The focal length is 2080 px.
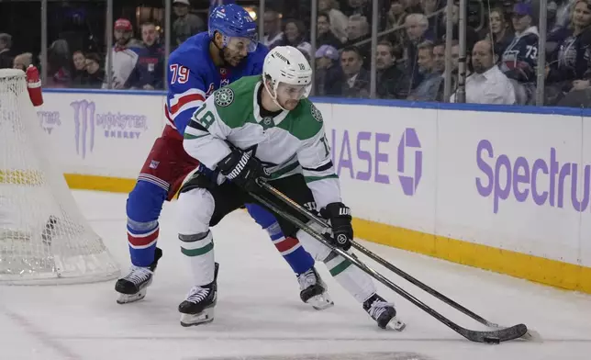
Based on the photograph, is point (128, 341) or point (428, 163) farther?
point (428, 163)

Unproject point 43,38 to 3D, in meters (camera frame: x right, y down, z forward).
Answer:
(-2.06, -1.16, 17.02)

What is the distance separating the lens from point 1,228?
897 centimetres

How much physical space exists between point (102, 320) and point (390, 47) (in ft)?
14.7

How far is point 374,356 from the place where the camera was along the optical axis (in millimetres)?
6616

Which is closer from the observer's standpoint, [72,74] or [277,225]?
[277,225]

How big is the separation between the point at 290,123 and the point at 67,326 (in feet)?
3.65

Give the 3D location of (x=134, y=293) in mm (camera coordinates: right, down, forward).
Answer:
(-636, 447, 8204)

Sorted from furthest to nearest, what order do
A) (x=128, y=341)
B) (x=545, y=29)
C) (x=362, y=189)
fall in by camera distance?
(x=362, y=189) > (x=545, y=29) > (x=128, y=341)

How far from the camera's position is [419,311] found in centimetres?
799

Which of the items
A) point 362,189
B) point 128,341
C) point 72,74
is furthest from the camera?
point 72,74

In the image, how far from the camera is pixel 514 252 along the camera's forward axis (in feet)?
31.1

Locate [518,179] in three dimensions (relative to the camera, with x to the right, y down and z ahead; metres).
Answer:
(1.01, 0.00, 9.40)

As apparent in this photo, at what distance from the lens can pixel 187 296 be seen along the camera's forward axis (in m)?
7.51

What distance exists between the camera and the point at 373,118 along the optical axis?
37.7ft

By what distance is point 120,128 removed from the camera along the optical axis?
1584cm

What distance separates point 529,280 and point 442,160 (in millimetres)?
1297

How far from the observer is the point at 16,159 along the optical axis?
30.7 ft

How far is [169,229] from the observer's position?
12229 millimetres

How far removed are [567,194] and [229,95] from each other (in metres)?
2.21

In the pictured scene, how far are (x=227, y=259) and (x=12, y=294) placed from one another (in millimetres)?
2025

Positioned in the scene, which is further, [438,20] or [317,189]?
[438,20]

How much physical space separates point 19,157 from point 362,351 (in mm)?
3047
